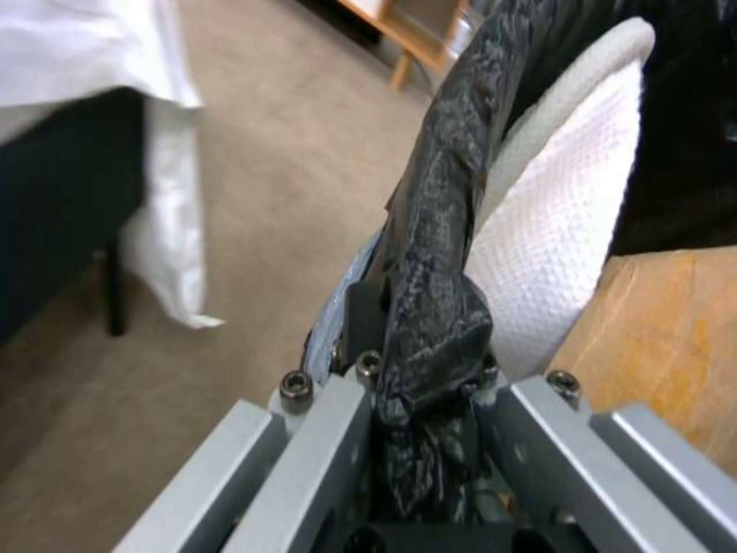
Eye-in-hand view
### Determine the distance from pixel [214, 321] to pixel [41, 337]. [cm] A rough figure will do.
About 23 cm.

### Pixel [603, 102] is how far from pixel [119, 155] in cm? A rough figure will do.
About 46 cm.

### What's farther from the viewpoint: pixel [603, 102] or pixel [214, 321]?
Pixel [214, 321].

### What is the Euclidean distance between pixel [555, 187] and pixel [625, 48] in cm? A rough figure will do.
About 4 cm.

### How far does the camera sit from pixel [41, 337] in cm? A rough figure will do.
About 54 cm.

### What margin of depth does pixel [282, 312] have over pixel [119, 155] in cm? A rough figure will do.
About 32 cm.

